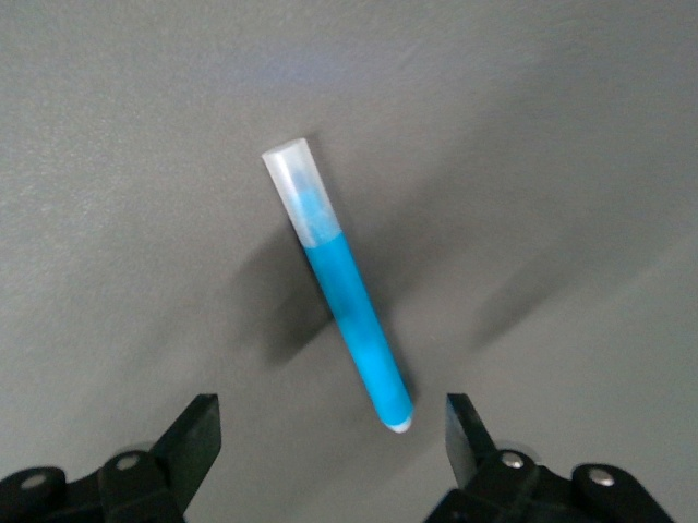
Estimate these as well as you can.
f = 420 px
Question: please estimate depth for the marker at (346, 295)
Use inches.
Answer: 6.2

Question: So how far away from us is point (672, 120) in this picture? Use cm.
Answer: 16.0

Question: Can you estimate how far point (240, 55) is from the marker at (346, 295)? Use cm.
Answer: 8.8

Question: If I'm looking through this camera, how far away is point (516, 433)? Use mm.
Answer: 216

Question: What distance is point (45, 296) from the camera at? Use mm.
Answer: 152

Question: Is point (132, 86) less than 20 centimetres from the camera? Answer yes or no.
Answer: Yes

